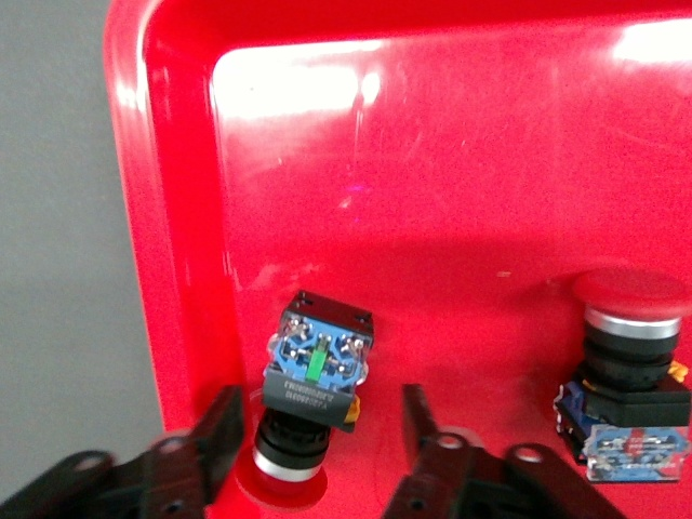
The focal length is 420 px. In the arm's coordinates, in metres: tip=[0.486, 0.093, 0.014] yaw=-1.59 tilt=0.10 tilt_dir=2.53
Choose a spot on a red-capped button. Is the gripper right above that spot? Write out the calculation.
Red-capped button: pixel (638, 294)
Where the gripper would land: (323, 422)
Gap right in the image: about 0.112 m
Gap up in the image: about 0.052 m
Image right, in the arm's axes = (cos(yaw), sin(yaw)) = (cos(-1.59), sin(-1.59)) = (-0.019, -1.000)
Image up, in the arm's axes = (-sin(yaw), cos(yaw)) = (1.000, -0.019)
Move = gap right * image right + gap up * image up = 0.112 * (-0.019, -1.000) + 0.052 * (1.000, -0.019) = (0.050, -0.113) m
New position = tip + move = (0.486, 0.093) + (0.050, -0.113) = (0.536, -0.020) m
Length of the move = sqrt(0.050^2 + (-0.113)^2) = 0.124 m
Lined up (within 0.02 m)? 0.124 >= 0.02, so no
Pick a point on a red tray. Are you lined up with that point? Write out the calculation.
Red tray: pixel (422, 162)
Where the gripper would land: (323, 422)
Gap right in the image: about 0.039 m
Gap up in the image: about 0.100 m
Image right, in the arm's axes = (cos(yaw), sin(yaw)) = (cos(-1.59), sin(-1.59)) = (-0.019, -1.000)
Image up, in the arm's axes = (-sin(yaw), cos(yaw)) = (1.000, -0.019)
Move = gap right * image right + gap up * image up = 0.039 * (-0.019, -1.000) + 0.100 * (1.000, -0.019) = (0.099, -0.041) m
New position = tip + move = (0.486, 0.093) + (0.099, -0.041) = (0.585, 0.052) m
Length of the move = sqrt(0.099^2 + (-0.041)^2) = 0.107 m
Lined up (within 0.02 m)? 0.107 >= 0.02, so no
